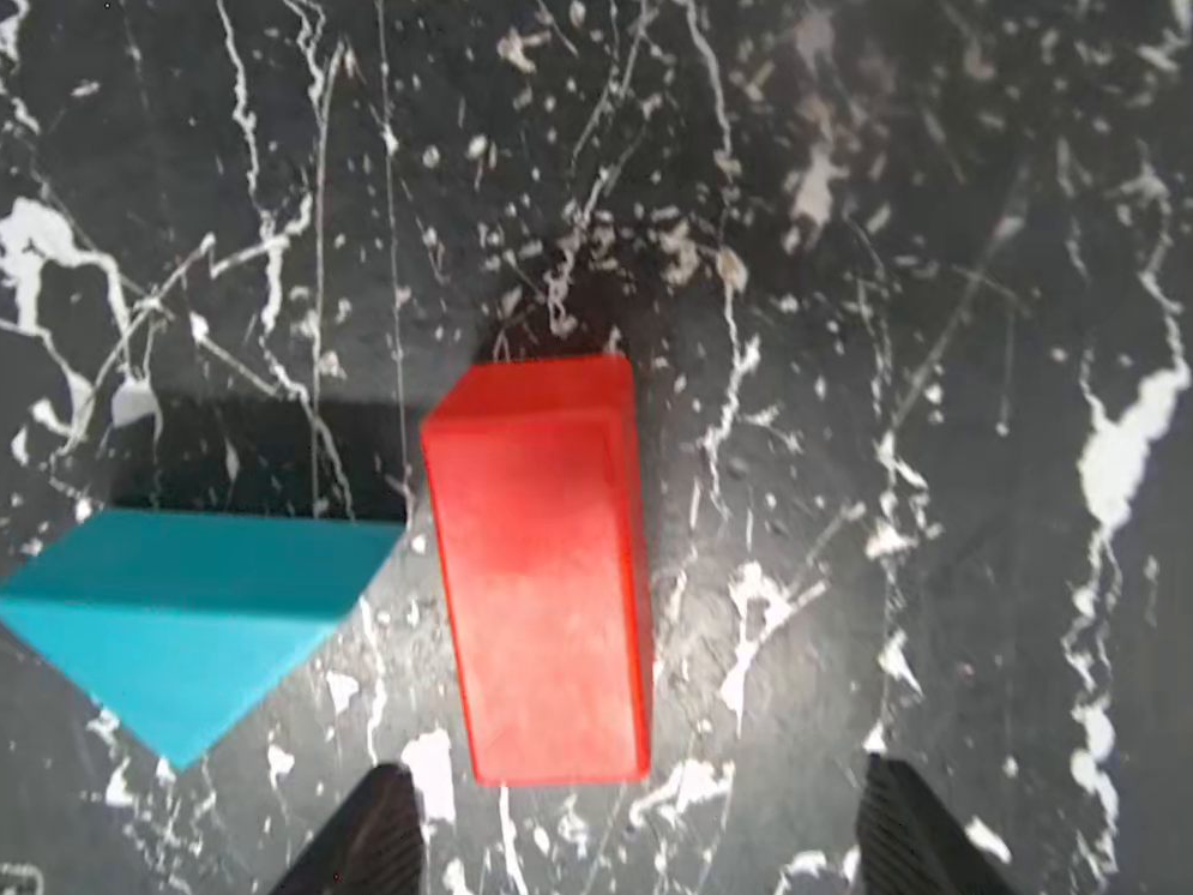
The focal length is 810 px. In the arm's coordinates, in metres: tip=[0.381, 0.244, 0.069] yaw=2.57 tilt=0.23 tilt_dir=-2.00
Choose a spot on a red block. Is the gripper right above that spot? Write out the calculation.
Red block: pixel (544, 575)
Going straight down, the gripper lands at: (689, 566)
Gap right in the picture ~ -0.022 m
Gap up in the picture ~ 0.013 m
Picture right, in the arm's axes = (cos(yaw), sin(yaw)) = (cos(2.57), sin(2.57)) = (-0.841, 0.541)
Picture up, in the arm's axes = (-sin(yaw), cos(yaw)) = (-0.541, -0.841)
Move = gap right * picture right + gap up * picture up = -0.022 * (-0.841, 0.541) + 0.013 * (-0.541, -0.841) = (0.011, -0.023) m
Target = tip + move = (0.381, 0.244) + (0.011, -0.023) = (0.392, 0.221) m
Length of the move = sqrt(0.011**2 + (-0.023)**2) = 0.025 m
Lined up (within 0.02 m)? 0.025 >= 0.02, so no
